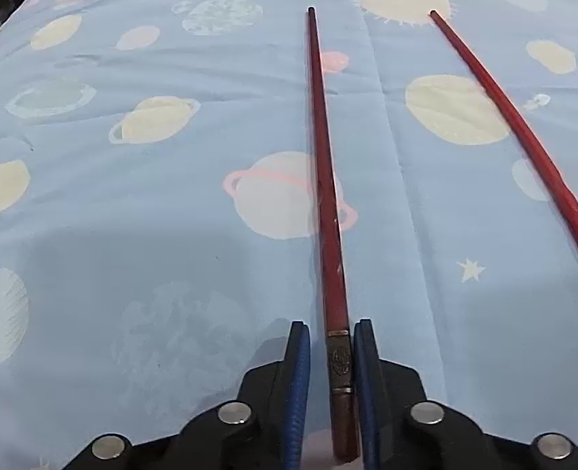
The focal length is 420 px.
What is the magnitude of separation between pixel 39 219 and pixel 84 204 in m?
0.024

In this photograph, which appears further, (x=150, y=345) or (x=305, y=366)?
(x=150, y=345)

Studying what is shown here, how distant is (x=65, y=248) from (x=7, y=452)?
8.5cm

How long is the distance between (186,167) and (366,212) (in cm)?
7.7

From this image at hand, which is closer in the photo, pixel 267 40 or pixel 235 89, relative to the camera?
pixel 235 89

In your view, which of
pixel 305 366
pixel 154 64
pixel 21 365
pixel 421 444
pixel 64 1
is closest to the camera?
pixel 421 444

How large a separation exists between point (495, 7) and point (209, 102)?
8.03 inches

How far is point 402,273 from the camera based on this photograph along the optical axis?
0.138 meters

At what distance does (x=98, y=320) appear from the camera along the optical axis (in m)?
0.137

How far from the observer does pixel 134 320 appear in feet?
0.449

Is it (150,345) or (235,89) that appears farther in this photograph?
(235,89)

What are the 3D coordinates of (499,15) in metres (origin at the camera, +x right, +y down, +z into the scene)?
(0.137, -0.146, 0.224)

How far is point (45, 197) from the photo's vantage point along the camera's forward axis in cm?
16.9

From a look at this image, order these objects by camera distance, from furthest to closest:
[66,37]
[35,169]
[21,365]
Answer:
[66,37]
[35,169]
[21,365]

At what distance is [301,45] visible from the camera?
21.1 centimetres

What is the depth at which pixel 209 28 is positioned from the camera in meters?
0.228

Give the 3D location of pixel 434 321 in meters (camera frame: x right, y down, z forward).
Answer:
(0.047, 0.029, 0.128)

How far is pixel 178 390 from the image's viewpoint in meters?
0.123

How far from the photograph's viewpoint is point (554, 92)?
0.183m

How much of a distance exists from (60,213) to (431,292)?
0.153 meters

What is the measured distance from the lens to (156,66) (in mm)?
212

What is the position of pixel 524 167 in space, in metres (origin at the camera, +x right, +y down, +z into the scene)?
(0.102, -0.029, 0.159)

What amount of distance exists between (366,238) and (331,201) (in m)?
0.020
